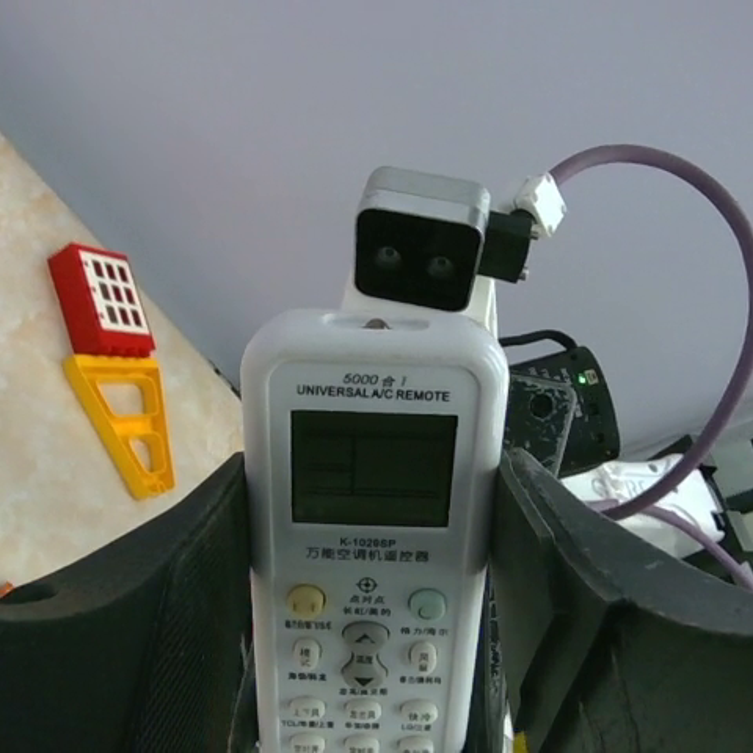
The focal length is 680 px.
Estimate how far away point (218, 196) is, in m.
0.670
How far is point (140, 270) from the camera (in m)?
0.707
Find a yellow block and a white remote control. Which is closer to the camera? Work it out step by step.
Yellow block: pixel (90, 369), depth ≈ 55.8 cm
White remote control: pixel (372, 392), depth ≈ 12.5 cm
Depths: 12.5 < 55.8
Closer: white remote control
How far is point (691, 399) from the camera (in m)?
0.778
